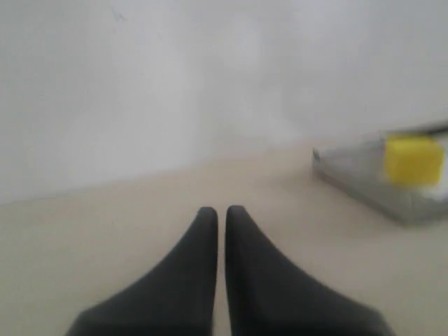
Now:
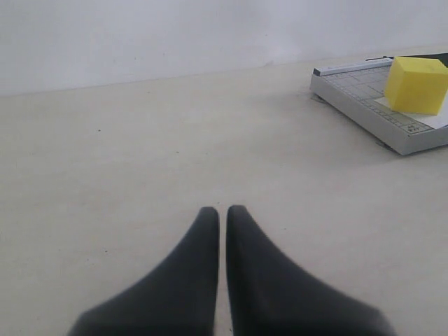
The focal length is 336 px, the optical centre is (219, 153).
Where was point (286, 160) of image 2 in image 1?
[297, 244]
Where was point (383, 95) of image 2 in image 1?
[382, 172]
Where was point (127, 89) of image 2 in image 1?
[141, 184]
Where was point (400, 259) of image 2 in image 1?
out of view
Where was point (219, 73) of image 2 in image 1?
[225, 161]
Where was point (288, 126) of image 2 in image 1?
[296, 208]
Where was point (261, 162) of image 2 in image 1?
hidden
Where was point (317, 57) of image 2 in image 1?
[316, 137]
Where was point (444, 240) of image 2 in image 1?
out of view
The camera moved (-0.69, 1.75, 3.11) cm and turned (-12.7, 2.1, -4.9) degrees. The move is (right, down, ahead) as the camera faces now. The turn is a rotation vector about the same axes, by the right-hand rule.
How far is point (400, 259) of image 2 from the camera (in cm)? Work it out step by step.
In image 1: out of view, so can't triangulate
Depth by eye ≈ 32.2 cm
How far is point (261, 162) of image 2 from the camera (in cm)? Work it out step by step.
In image 1: hidden, so can't triangulate
Depth by eye ≈ 44.2 cm
